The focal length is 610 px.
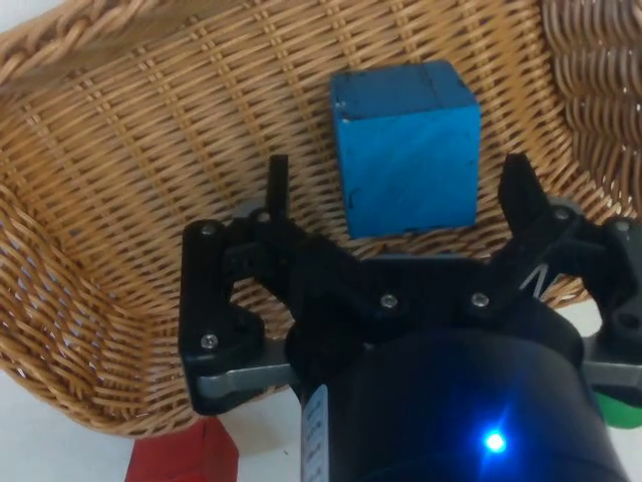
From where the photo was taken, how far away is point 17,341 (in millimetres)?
271

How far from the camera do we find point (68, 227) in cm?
28.9

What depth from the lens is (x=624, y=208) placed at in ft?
0.850

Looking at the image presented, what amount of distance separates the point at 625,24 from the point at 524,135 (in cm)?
6.9

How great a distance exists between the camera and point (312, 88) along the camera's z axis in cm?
26.2

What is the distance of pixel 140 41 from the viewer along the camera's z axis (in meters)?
0.247

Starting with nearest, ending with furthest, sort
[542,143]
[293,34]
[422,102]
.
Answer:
[422,102] < [293,34] < [542,143]

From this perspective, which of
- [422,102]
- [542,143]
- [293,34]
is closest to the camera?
[422,102]

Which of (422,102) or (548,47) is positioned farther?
(548,47)

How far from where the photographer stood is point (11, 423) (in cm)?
38.6

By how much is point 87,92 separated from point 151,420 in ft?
0.514

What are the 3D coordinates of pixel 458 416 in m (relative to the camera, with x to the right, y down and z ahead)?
(0.024, 0.028, 0.106)

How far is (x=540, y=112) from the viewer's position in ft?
0.903

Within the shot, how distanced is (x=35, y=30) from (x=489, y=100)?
0.180 meters

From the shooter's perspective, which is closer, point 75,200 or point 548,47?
point 548,47

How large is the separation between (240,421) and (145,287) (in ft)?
0.421

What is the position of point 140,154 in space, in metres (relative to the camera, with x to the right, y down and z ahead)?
(-0.081, -0.043, 0.271)

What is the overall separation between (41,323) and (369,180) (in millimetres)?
169

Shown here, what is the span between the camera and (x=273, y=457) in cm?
41.7

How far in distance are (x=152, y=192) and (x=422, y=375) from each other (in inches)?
7.83

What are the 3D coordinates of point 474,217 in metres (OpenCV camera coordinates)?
(0.058, -0.013, 0.234)

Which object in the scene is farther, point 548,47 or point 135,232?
point 135,232

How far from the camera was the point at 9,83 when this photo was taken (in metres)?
0.215
